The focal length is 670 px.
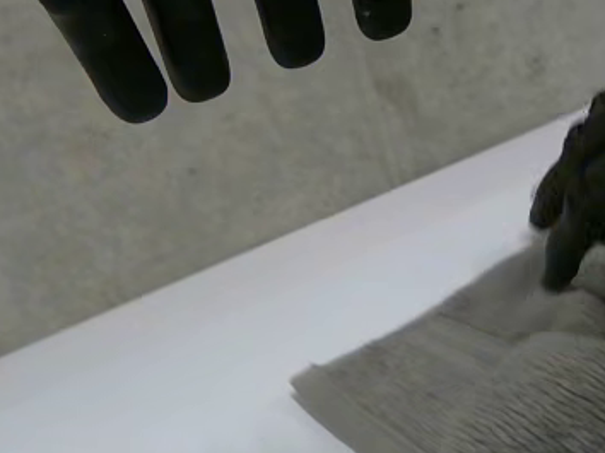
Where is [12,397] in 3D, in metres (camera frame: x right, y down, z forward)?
(-0.236, 0.140, 0.579)

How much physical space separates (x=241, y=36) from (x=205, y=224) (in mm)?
201

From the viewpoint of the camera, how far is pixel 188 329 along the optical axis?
57.5 cm

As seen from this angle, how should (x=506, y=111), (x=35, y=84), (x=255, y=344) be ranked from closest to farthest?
(x=255, y=344), (x=35, y=84), (x=506, y=111)

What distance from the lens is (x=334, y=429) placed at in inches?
13.62

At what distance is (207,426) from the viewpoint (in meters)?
0.41

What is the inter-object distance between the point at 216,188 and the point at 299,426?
396mm

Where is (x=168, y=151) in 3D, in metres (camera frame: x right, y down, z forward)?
(-0.136, -0.078, 0.703)

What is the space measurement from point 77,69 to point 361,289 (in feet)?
1.20

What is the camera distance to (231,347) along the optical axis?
50.3 centimetres

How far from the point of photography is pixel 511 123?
78.5cm

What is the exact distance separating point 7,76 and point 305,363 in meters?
0.42

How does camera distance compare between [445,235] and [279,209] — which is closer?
[445,235]

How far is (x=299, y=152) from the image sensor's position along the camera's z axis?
733mm

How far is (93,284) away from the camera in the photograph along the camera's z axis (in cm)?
71.2

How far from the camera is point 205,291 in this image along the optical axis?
25.80 inches

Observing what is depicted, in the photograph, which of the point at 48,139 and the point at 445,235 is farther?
the point at 48,139

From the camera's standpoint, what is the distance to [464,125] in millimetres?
771

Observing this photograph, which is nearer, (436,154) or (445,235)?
(445,235)

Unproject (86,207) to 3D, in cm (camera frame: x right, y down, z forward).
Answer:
(-21.5, -2.0, 69.6)

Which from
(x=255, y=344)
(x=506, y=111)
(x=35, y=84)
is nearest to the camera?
(x=255, y=344)

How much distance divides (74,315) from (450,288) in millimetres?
423

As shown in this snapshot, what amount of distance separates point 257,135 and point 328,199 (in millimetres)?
107
